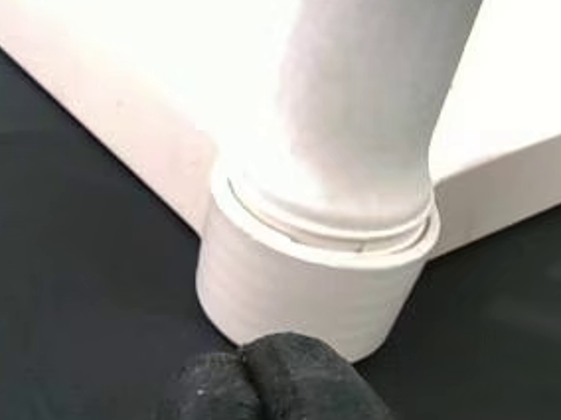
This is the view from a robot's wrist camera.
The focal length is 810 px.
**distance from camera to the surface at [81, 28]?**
That's 25.3 centimeters.

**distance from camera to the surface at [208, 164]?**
That's 21.6 centimeters.

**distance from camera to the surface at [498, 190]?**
That's 24.6 centimeters.

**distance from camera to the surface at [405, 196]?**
That's 17.8 centimeters.

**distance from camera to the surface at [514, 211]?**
That's 26.4 centimeters.

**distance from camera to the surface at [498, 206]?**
That's 25.3 centimeters.

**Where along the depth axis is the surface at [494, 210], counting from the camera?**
It's roughly 25.2 centimeters from the lens.

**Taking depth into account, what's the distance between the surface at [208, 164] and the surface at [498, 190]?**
About 8.9 centimeters.

